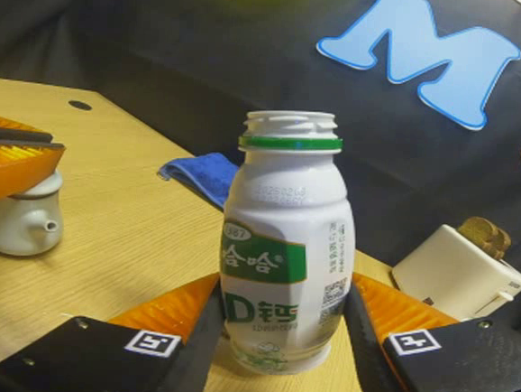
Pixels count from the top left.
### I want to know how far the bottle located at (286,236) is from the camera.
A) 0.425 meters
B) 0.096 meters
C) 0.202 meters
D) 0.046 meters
B) 0.096 meters

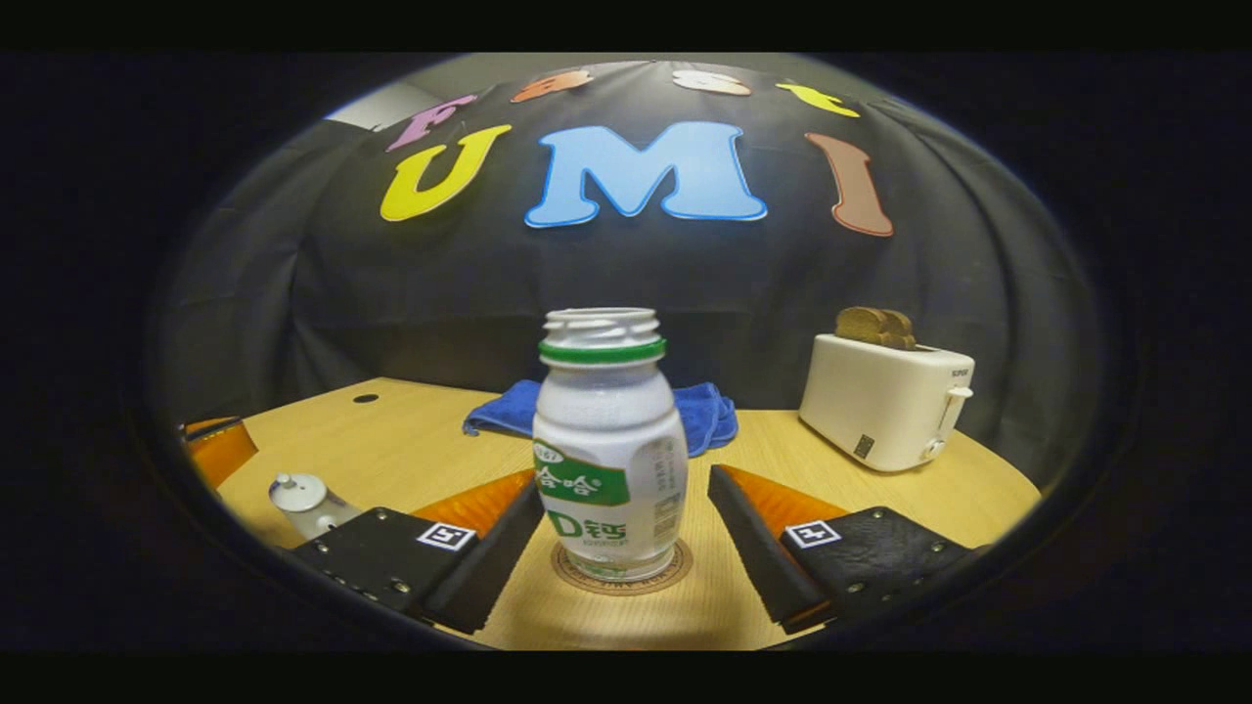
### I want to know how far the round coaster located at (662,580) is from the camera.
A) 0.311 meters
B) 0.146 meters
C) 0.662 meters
B) 0.146 meters

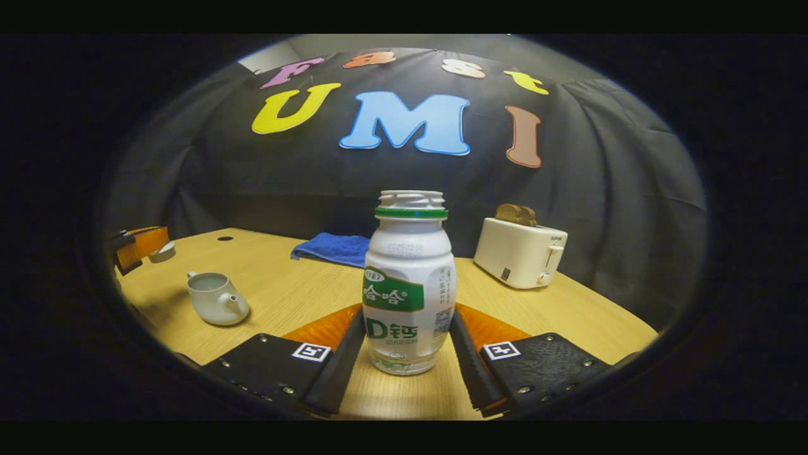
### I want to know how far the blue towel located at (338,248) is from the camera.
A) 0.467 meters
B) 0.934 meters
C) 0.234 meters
A) 0.467 meters

